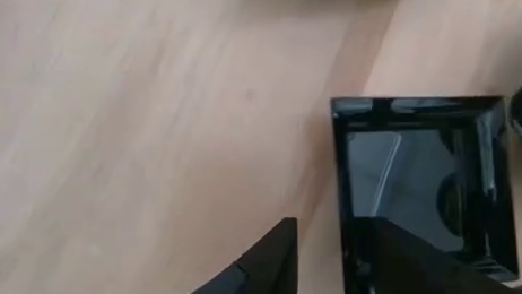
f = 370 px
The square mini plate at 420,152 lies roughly 4.2 centimeters from the fingertips.
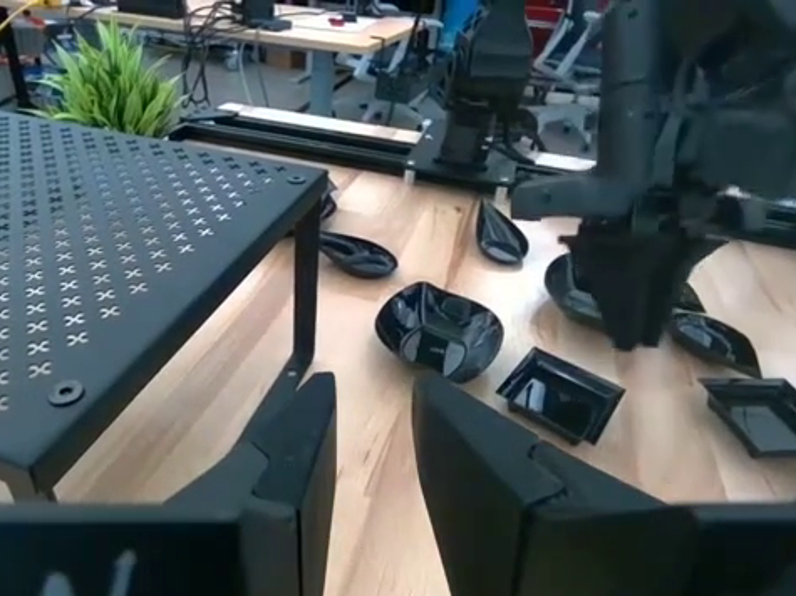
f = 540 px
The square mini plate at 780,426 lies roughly 35.5 centimeters from the fingertips.
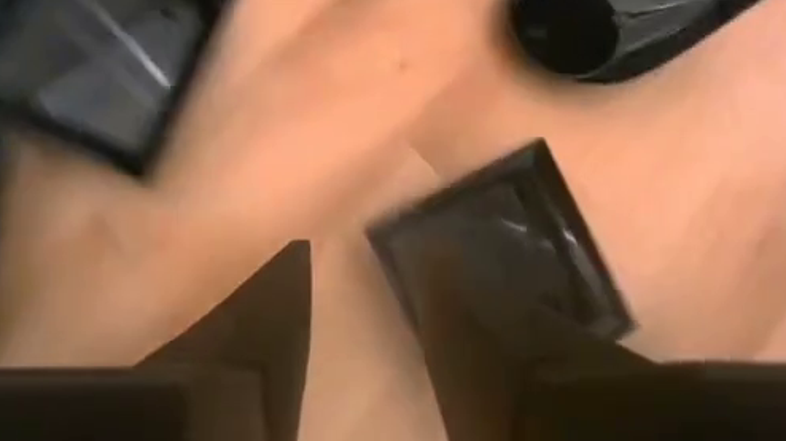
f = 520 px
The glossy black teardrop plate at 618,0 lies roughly 12.9 centimeters from the fingertips.
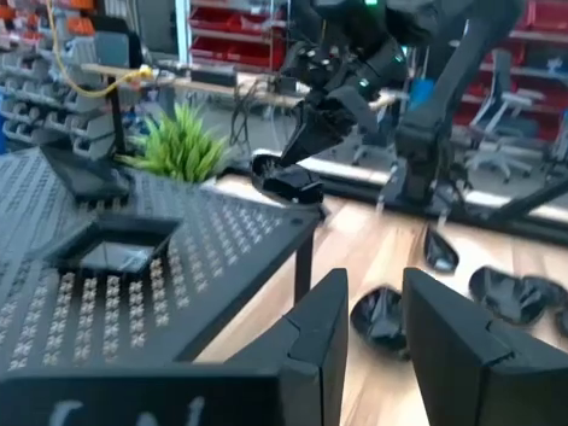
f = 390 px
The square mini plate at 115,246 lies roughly 21.2 centimeters from the fingertips.
